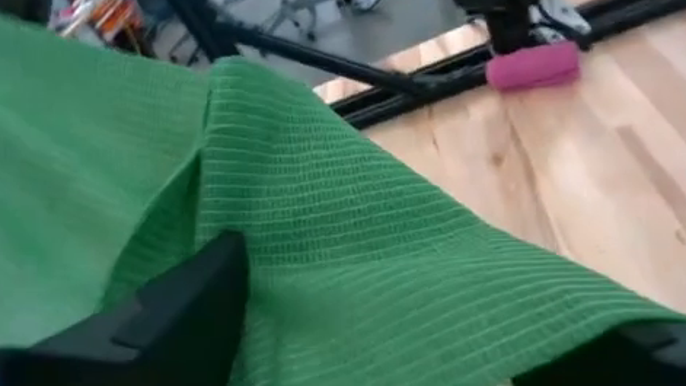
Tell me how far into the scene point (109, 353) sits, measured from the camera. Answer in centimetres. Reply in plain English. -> Measured from the camera, point (109, 353) is 5.5 cm away.
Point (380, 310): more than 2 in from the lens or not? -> Yes
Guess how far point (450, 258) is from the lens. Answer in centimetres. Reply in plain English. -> From the viewpoint of this photo, point (450, 258) is 8.9 cm away.
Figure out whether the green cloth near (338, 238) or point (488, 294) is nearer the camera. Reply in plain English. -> The nearer to the camera, of point (488, 294) and the green cloth near (338, 238), is point (488, 294).
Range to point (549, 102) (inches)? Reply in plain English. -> From the lens, point (549, 102) is about 22.6 in away.
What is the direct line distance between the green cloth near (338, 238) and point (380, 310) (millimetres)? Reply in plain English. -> The distance of the green cloth near (338, 238) from point (380, 310) is about 23 mm.
